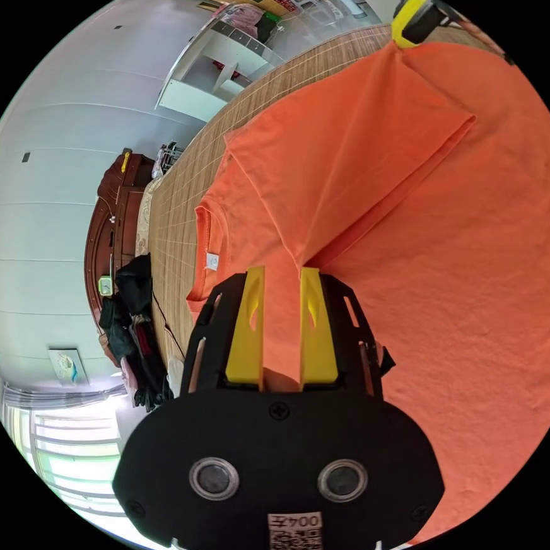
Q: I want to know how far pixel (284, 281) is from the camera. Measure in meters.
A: 0.237m
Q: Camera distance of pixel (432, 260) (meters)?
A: 0.114m
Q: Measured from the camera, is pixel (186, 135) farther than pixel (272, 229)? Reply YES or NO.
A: YES
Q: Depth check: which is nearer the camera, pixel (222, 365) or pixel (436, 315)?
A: pixel (222, 365)
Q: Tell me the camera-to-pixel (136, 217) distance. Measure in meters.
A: 1.521m
